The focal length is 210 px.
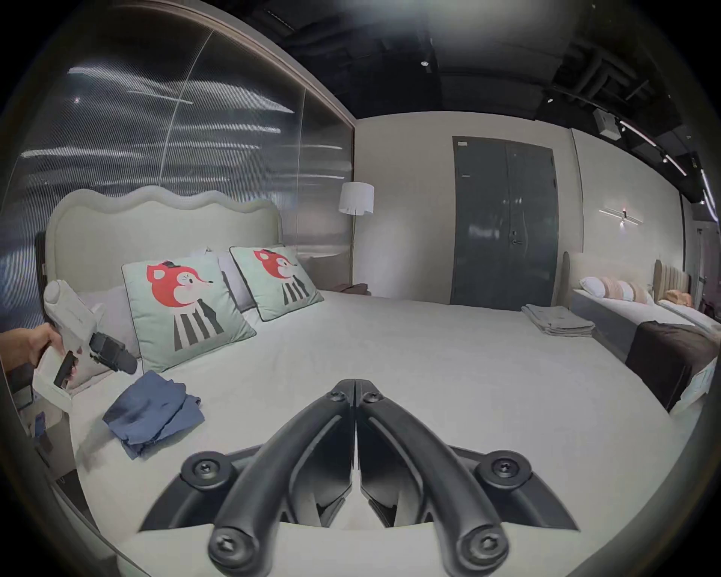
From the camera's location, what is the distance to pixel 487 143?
199.9 centimetres

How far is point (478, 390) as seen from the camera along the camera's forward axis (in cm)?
41.8

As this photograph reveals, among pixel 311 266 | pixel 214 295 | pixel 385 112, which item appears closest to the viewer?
pixel 214 295

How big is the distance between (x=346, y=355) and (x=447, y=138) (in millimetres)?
2923

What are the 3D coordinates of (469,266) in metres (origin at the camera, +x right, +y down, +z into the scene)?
(1.358, -0.284, 2.436)

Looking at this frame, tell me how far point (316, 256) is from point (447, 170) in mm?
1954

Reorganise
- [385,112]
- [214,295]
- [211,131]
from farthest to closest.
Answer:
[385,112] → [211,131] → [214,295]

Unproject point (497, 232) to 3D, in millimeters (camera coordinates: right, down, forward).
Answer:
(1683, -706, 2224)

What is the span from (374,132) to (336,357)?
3.130 metres

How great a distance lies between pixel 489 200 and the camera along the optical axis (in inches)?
85.67

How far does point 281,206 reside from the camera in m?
1.590

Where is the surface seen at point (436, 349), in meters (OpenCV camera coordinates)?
(0.241, 0.190, 0.628)

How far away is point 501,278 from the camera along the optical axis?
7.558 ft

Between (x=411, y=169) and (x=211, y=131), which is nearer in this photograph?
(x=211, y=131)

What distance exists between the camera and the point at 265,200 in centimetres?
136.6

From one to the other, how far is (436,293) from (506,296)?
0.936 metres

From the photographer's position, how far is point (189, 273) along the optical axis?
58.8 centimetres

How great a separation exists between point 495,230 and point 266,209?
2.490 meters

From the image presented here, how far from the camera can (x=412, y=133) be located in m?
2.334

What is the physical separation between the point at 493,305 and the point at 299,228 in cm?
246.3

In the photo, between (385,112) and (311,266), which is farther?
(385,112)

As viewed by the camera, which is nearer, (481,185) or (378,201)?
(481,185)

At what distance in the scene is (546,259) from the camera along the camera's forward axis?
2.015 metres
